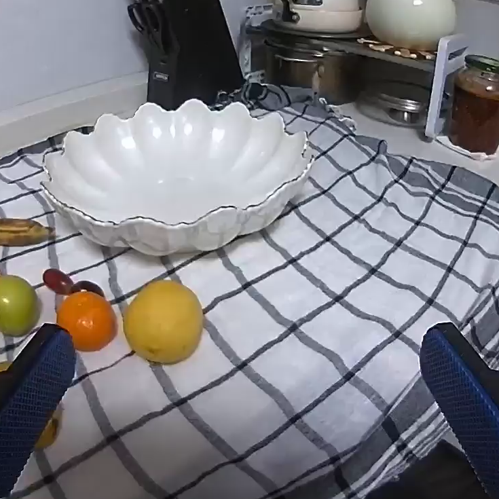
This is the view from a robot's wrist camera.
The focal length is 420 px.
If the photo were mistakenly rotated 180 degrees and then flipped left-to-right, which side of centre would the lemon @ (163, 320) be on, left or right?
Answer: Left.
In OpenGL-style texture coordinates with v = 0 at the bottom of the image, which has the smaller v, the lemon or the brown banana?
Answer: The lemon.
To put the brown banana on the opposite side of the lemon in the camera's view, should it be moved left or right?
Answer: Right.
Would the brown banana be on the right or left hand side of a person facing the camera head-on?
Answer: Right.
